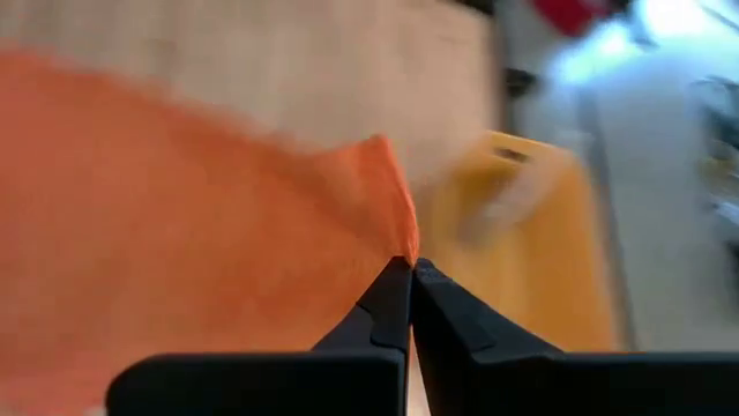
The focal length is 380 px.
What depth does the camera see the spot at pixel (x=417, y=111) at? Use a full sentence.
Looking through the camera, the spot at pixel (x=417, y=111) is about 20.6 inches away.
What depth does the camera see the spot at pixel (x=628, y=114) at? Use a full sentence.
Looking through the camera, the spot at pixel (x=628, y=114) is about 97.0 inches away.
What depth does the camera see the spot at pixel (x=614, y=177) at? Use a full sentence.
Looking through the camera, the spot at pixel (x=614, y=177) is about 88.0 inches away.
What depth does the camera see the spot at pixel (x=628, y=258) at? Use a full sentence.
Looking through the camera, the spot at pixel (x=628, y=258) is about 83.1 inches away.
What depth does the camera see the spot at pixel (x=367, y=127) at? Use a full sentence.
Looking through the camera, the spot at pixel (x=367, y=127) is about 18.9 inches away.
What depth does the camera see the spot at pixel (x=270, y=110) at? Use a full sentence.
Looking through the camera, the spot at pixel (x=270, y=110) is about 16.8 inches away.
